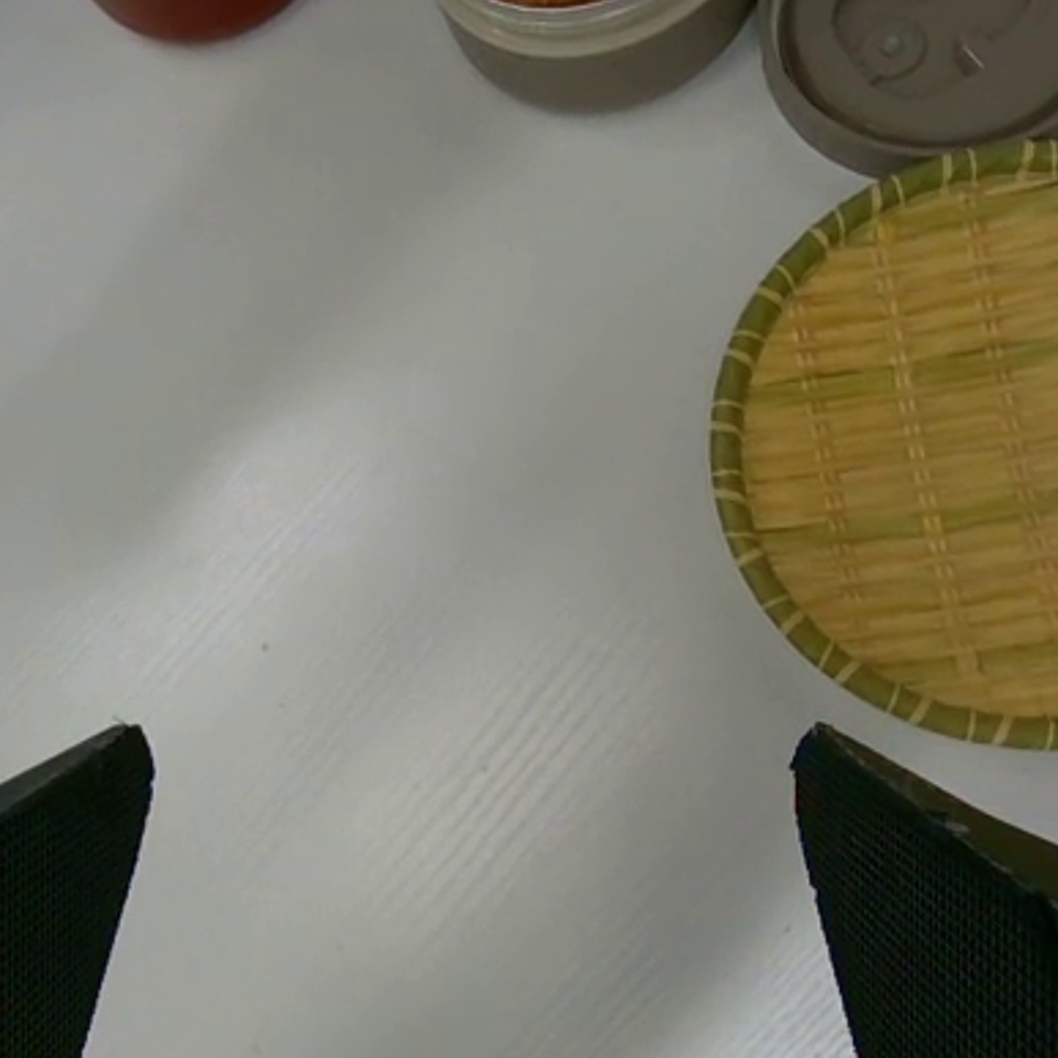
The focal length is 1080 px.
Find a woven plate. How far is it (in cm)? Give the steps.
Location: (1042, 463)
Edges: (1038, 143), (1038, 747)
Apparent size = 747 - 143 = 604 px
Real size ~ 17.7 cm
Depth = focal length * real size / apparent size = 1080 * 17.7 / 604 = 31.6 cm
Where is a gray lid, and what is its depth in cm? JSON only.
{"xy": [914, 47], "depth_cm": 34.3}
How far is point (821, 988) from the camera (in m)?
0.315
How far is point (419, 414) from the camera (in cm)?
37.1
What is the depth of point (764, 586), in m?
0.313
